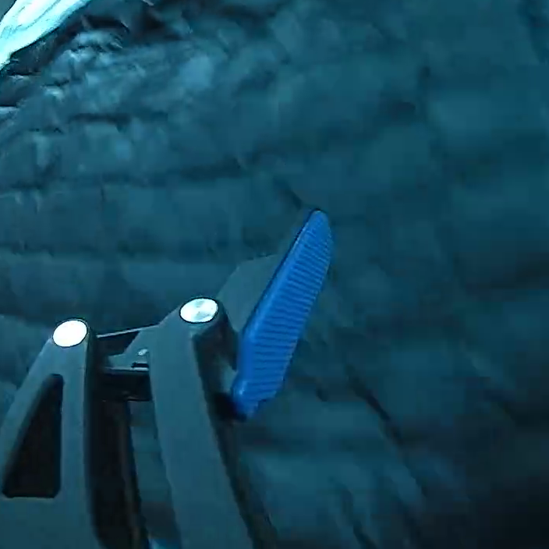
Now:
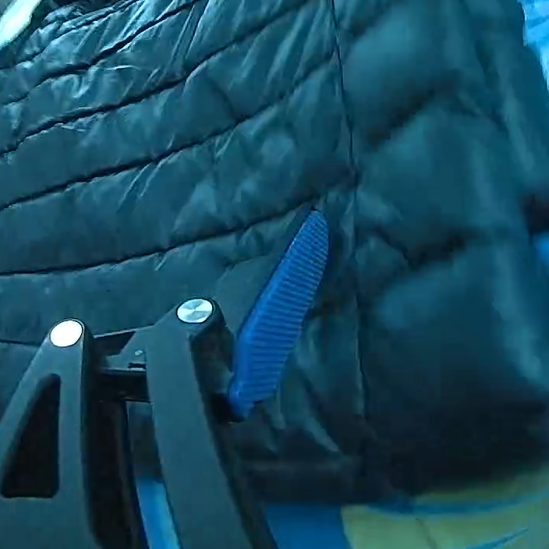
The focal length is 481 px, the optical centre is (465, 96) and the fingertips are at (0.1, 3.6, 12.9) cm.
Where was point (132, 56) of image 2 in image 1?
[181, 122]
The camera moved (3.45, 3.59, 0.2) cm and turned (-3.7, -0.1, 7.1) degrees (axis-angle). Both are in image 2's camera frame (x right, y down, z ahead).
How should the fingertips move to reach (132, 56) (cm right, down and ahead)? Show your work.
Same point in image 1: (181, 122)
Lens distortion: too large to triangulate
Estimated depth ≈ 19.6 cm
Right of the camera ≈ -16.6 cm
Down from the camera ≈ -2.0 cm
Offset = (right, down, depth) - fingertips = (-16.6, -2.0, 19.6) - (0.1, 3.6, 12.9) = (-16.7, -5.6, 6.7) cm
Between the fingers? no
